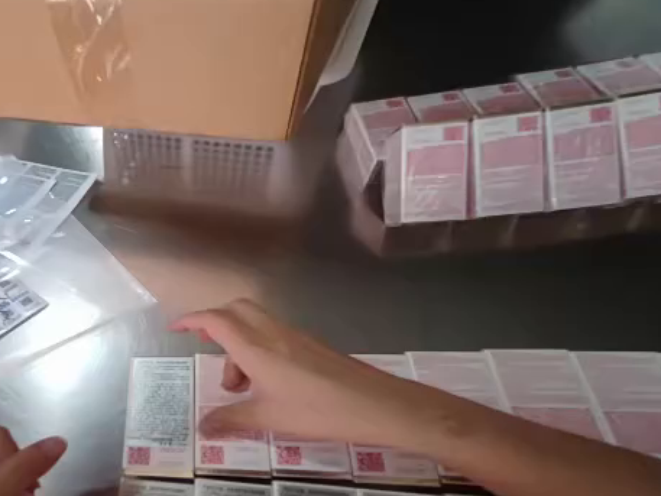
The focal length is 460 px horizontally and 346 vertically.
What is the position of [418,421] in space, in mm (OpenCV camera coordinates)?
(38, 105, 229)

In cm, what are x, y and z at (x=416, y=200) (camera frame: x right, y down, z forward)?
(6.0, -4.8, 43.0)

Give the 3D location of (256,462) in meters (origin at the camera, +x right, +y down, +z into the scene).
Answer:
(-0.040, 0.175, 0.271)

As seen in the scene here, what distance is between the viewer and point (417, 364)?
339mm

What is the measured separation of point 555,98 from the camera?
0.535 meters

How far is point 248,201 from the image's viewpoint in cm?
58.5

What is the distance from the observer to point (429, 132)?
430mm

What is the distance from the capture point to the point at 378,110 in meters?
0.505

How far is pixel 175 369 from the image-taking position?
0.299 m

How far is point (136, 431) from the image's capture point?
265 mm

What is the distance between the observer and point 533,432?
240mm

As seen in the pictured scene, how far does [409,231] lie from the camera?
0.484m
